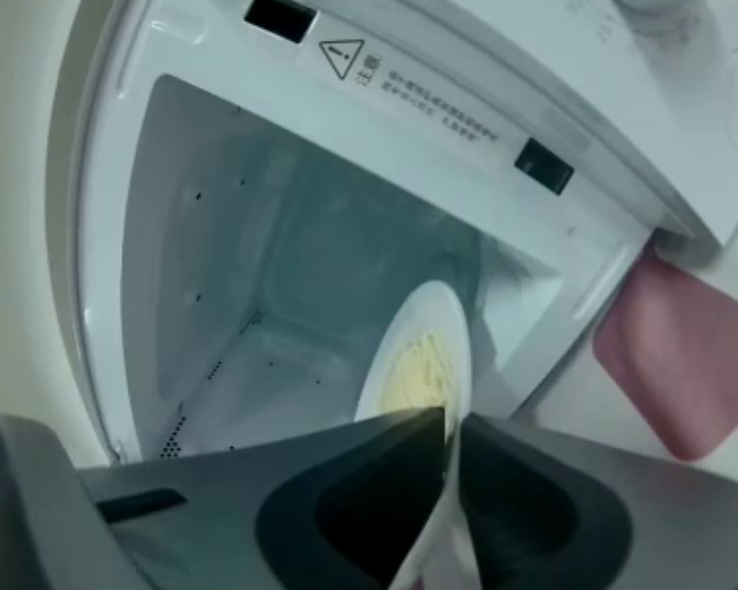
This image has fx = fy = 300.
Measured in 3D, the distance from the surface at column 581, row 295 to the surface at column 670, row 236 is 55 mm.
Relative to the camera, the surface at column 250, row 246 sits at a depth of 349 mm.
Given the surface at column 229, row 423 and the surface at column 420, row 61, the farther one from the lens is the surface at column 229, row 423.
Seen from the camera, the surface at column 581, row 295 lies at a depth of 107 mm.
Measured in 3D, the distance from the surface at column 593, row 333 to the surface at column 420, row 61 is 147 mm.
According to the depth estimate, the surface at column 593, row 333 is 123 mm from the camera.
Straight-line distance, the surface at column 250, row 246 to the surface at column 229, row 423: 191 mm.
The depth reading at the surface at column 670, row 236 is 88 mm.
